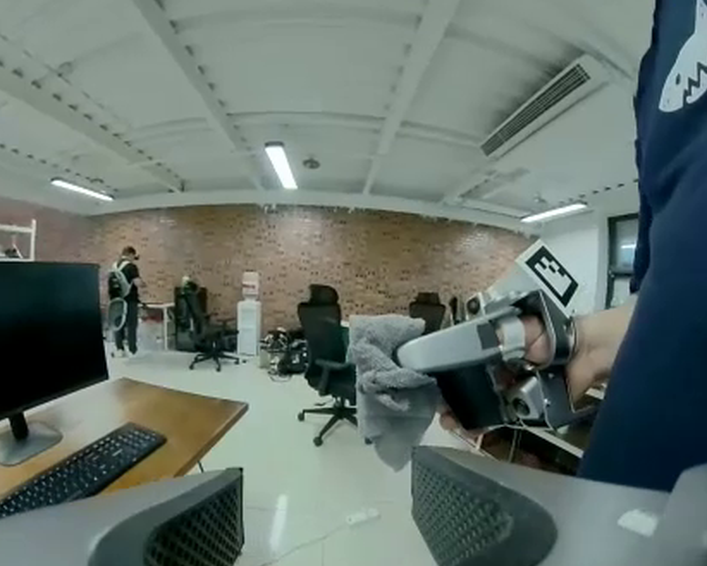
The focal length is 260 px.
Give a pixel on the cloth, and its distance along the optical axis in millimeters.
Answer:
[386,386], 173 millimeters

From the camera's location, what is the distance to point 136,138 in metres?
2.461

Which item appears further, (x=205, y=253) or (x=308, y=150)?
(x=205, y=253)

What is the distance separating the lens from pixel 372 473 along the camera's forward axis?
4.387 feet

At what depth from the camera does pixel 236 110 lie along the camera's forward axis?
7.734 ft

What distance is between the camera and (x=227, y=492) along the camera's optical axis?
60mm

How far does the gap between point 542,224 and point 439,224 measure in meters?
2.102

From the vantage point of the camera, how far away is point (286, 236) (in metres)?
4.207

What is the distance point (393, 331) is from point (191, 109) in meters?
3.214

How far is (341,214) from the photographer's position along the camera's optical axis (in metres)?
4.343

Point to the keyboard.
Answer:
[74, 470]

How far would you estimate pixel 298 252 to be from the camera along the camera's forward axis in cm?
420.5

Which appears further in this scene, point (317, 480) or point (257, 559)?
point (317, 480)

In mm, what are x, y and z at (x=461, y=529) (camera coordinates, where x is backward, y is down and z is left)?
(-54, 71, -35)

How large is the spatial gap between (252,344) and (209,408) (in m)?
3.240

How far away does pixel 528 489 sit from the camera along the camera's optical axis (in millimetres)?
47

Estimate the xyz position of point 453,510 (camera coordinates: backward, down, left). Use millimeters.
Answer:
(-60, 68, -33)

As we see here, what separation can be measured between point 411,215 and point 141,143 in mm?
4138

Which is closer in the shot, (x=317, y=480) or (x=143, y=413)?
(x=143, y=413)
